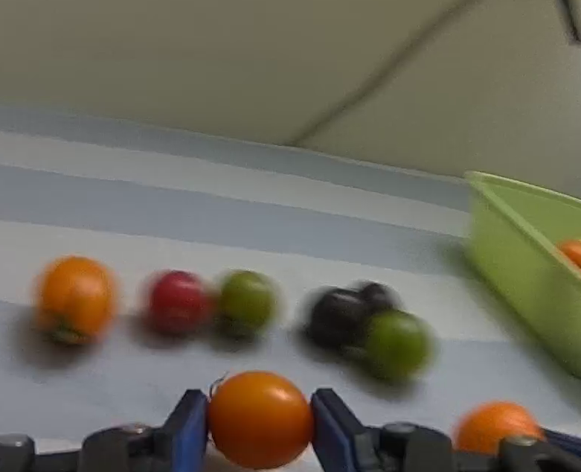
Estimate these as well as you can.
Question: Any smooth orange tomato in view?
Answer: Yes

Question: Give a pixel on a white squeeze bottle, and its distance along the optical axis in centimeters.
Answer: White squeeze bottle not visible

